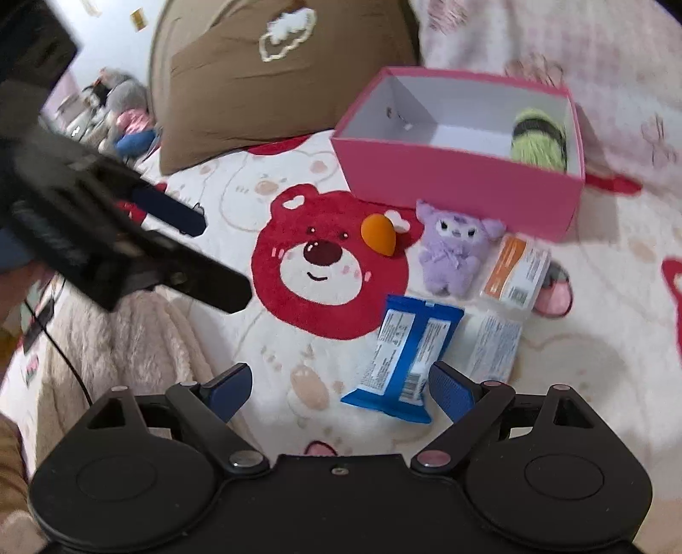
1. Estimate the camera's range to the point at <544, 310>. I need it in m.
0.279
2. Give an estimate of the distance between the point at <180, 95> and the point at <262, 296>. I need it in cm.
60.0
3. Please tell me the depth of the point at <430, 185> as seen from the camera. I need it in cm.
33.5
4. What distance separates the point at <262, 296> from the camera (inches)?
15.5
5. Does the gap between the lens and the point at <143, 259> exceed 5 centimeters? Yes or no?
yes
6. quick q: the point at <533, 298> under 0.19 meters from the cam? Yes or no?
no
